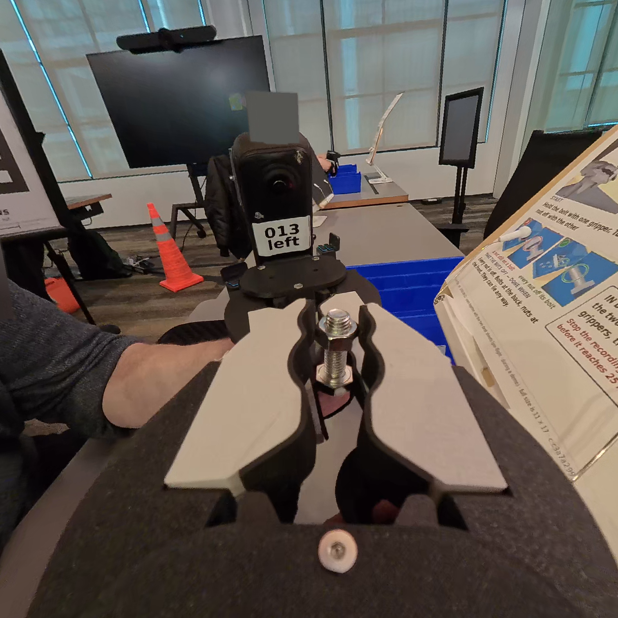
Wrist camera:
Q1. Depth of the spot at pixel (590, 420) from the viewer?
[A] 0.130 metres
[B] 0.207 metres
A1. A

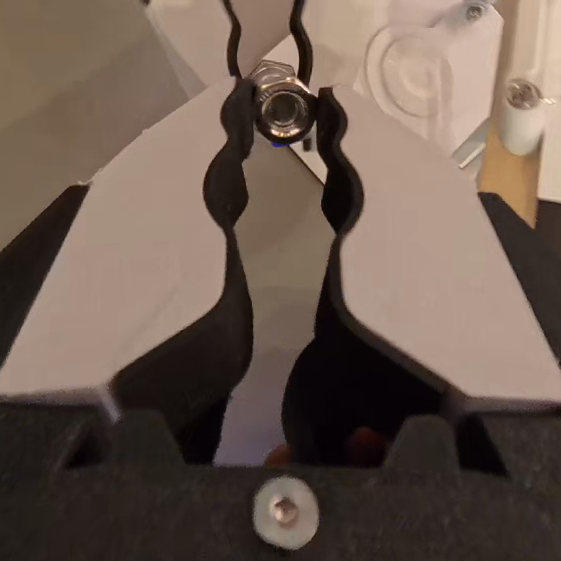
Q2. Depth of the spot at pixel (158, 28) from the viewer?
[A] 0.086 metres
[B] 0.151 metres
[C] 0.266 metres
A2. B

